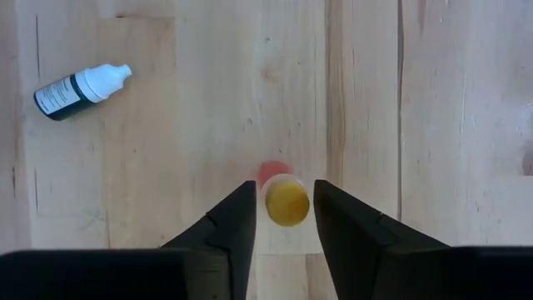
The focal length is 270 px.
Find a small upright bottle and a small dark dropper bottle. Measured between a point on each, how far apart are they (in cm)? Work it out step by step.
Small upright bottle: at (287, 202), depth ~ 9.9 cm
Small dark dropper bottle: at (79, 87), depth ~ 14.0 cm
Difference in the image plane ~ 11.7 cm
Depth difference = 14.0 - 9.9 = 4.1 cm
Distance = sqrt(difference in the image plane**2 + depth difference**2) = sqrt(11.7**2 + 4.1**2) = 12.4 cm
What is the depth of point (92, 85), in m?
0.142
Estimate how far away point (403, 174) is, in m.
0.165
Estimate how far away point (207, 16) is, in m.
0.158
